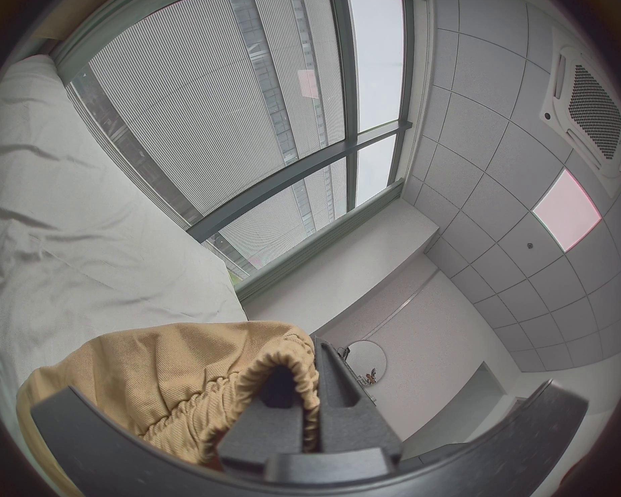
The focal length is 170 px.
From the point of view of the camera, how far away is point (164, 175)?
2.834 ft

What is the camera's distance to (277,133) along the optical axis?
115.3 centimetres

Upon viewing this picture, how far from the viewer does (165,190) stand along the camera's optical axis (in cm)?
93.3

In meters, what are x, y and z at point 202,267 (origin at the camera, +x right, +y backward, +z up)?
(-0.714, -1.028, -0.123)

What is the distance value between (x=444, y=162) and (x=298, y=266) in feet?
7.334

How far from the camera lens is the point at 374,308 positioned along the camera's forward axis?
8.374ft

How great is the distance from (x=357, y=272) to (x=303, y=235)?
81.7 cm

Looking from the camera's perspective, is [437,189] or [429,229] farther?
[429,229]

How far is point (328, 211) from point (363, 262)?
0.797 meters

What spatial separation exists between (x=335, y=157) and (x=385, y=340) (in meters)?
2.540

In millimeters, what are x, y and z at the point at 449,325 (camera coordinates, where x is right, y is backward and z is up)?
(2287, -2230, -1258)

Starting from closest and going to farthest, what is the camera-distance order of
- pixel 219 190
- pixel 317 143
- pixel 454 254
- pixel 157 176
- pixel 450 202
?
pixel 157 176 < pixel 219 190 < pixel 317 143 < pixel 450 202 < pixel 454 254

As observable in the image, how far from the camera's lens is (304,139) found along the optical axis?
4.327 feet

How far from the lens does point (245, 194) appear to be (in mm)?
1335

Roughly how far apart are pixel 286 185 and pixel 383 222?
165.0 cm

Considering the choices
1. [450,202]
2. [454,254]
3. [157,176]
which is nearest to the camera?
[157,176]

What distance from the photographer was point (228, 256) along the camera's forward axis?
1.613 m

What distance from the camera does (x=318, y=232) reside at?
209.4 cm

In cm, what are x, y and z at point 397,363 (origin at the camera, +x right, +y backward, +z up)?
(130.8, -212.7, -171.2)

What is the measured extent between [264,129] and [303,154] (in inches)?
17.35

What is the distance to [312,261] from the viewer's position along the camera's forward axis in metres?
2.287

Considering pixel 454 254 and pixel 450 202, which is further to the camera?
pixel 454 254

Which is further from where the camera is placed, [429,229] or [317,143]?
[429,229]
